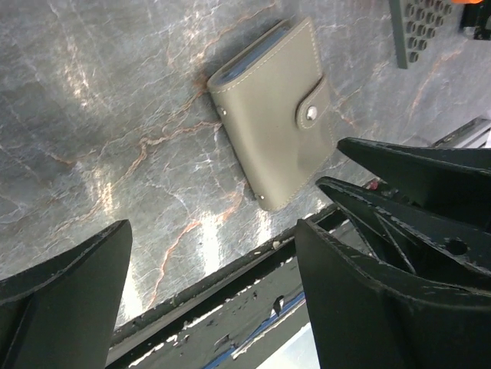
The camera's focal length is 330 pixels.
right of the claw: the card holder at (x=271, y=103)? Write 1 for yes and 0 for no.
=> 1
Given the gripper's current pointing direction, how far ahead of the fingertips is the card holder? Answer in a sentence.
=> The remaining forward travel before the fingers are even with the card holder is 3.1 in.
